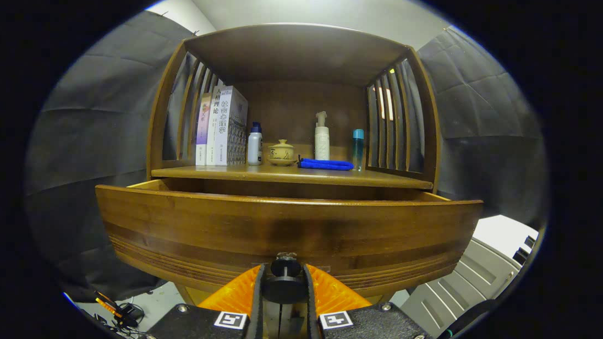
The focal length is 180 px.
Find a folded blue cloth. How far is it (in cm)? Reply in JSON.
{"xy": [325, 164], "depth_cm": 44.1}
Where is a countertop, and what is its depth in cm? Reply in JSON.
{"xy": [290, 175], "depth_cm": 27.1}
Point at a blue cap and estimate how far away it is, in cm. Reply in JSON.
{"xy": [255, 145], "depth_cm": 47.7}
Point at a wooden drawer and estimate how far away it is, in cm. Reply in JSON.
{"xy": [287, 229], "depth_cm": 14.9}
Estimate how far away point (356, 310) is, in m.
0.06
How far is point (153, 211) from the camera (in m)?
0.15
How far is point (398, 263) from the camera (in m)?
0.15
